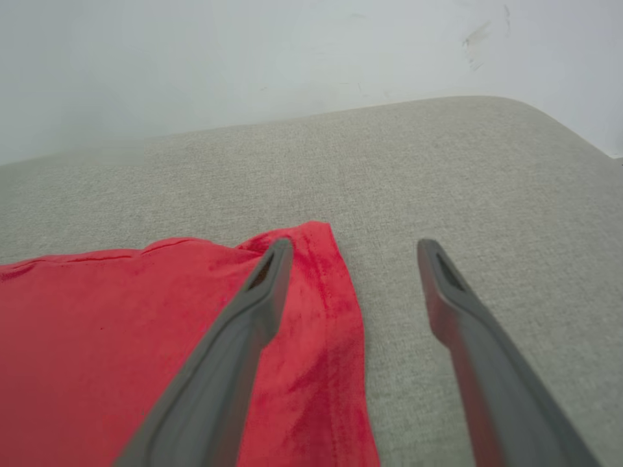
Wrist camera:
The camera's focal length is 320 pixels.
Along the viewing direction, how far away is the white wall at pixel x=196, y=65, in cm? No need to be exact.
52 centimetres
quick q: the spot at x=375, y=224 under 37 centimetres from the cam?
Yes
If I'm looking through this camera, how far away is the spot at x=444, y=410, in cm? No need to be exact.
13 centimetres
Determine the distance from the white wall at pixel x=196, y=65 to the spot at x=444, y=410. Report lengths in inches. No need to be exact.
22 inches
